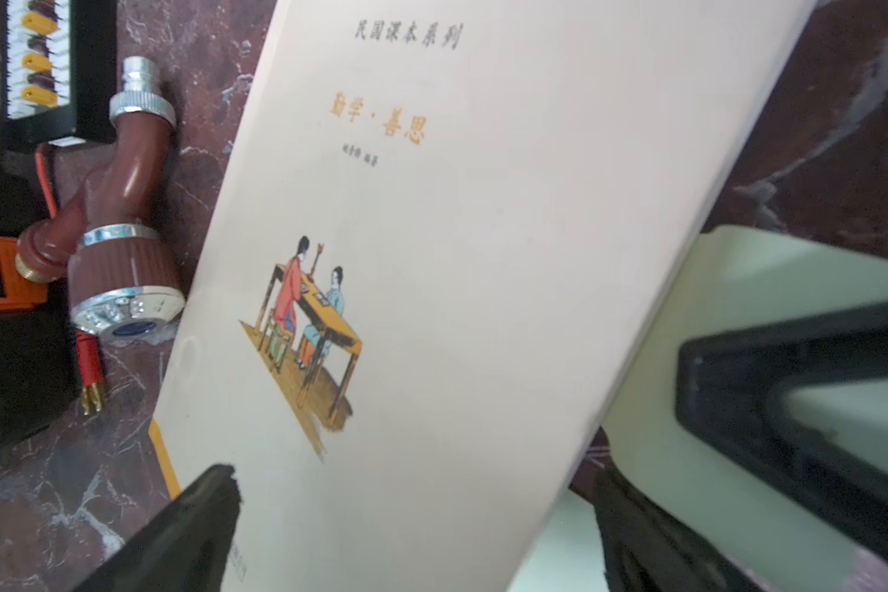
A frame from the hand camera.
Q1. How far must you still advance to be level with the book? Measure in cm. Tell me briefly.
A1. Close to 4.2 centimeters.

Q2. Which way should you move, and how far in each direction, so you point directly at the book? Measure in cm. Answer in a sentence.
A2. Shift it 2.5 centimeters right and 8.2 centimeters up.

